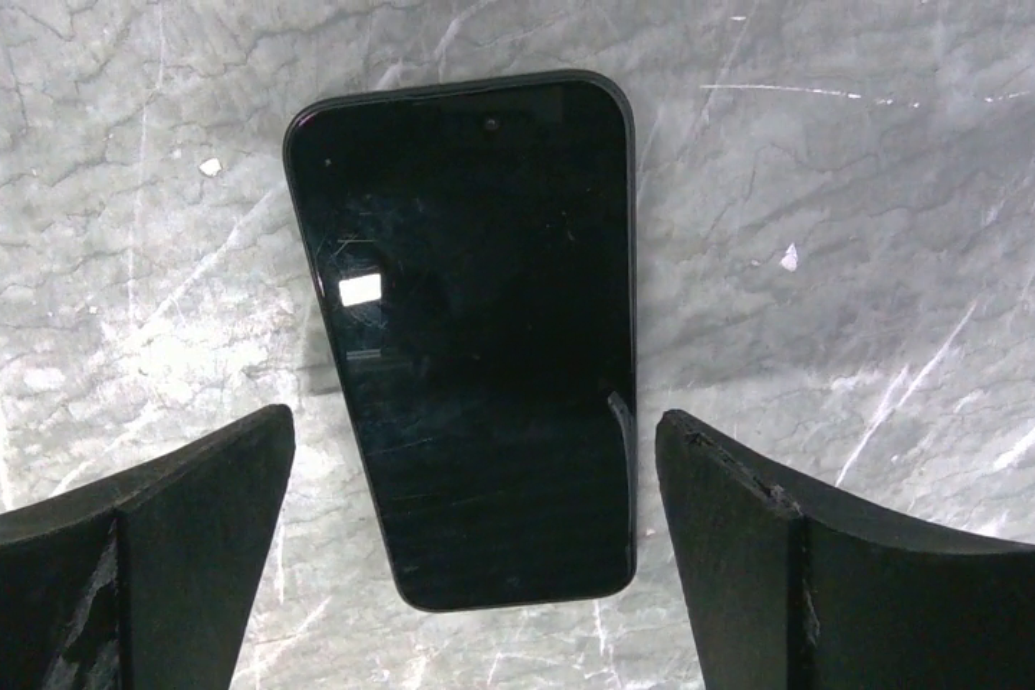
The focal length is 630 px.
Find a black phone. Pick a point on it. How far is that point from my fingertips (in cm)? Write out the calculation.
Where the fingertips would meet: at (474, 420), depth ~ 14.9 cm
Black phone: at (463, 180), depth ~ 13.5 cm
Forward = object depth - fingertip depth = 13.5 - 14.9 = -1.4 cm
Right of the fingertips ~ -0.2 cm
Down from the fingertips ~ -5.4 cm
Straight-line distance = sqrt(forward**2 + right**2 + down**2) = sqrt((-1.4)**2 + (-0.2)**2 + (-5.4)**2) = 5.6 cm
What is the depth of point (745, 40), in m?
0.127
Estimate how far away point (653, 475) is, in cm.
17.7
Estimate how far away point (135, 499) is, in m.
0.088
